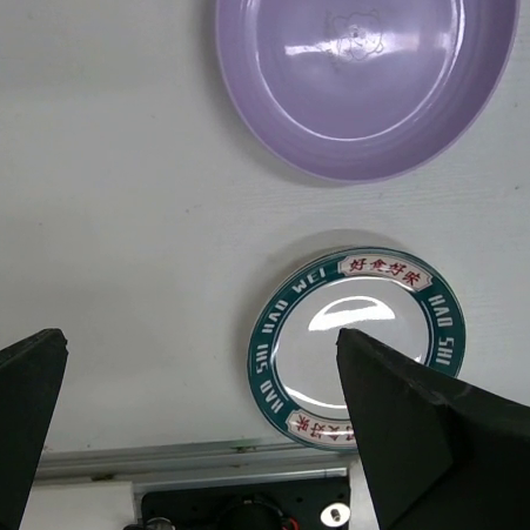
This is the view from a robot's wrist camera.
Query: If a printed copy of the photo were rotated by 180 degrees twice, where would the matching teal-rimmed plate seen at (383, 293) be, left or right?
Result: right
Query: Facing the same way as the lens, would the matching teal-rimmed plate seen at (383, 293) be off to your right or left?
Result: right
